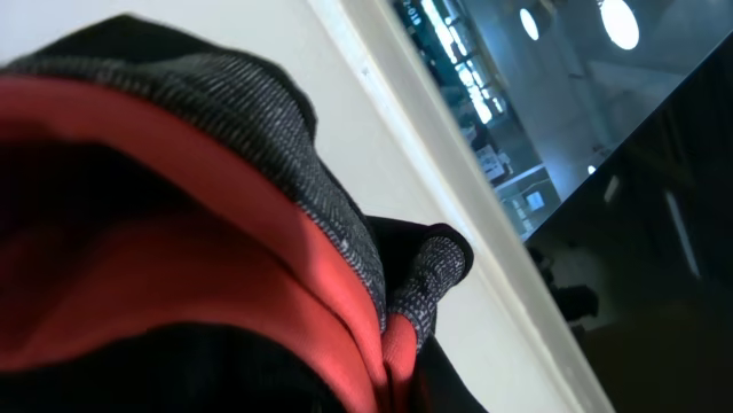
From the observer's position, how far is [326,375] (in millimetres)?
60

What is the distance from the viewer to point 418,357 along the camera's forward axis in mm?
70

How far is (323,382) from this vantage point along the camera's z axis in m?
0.06

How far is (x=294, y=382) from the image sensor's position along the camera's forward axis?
0.06 meters

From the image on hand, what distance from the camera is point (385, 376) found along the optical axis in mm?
69

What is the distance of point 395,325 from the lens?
0.08 meters

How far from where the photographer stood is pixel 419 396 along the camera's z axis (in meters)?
0.06

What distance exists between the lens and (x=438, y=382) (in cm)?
6.2

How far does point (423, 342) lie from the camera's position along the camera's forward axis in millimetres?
79
